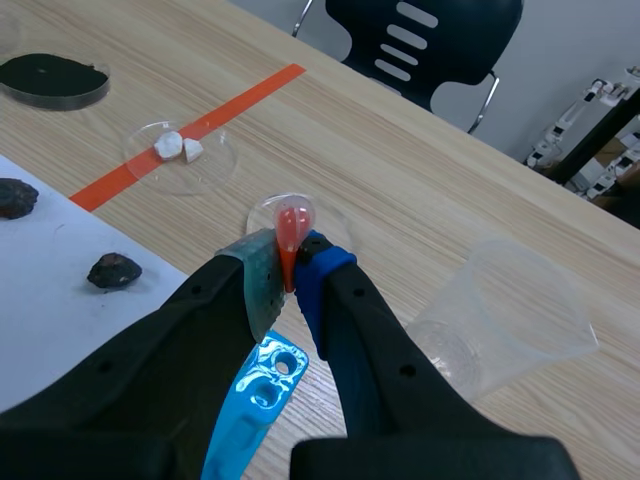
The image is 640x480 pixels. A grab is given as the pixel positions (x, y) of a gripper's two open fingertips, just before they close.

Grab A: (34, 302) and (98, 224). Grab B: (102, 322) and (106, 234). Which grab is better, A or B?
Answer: B

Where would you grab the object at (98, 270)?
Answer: [[97, 305], [135, 253]]

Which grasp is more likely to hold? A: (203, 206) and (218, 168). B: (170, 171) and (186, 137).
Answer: B

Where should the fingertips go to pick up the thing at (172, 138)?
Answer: [[141, 140], [217, 163]]

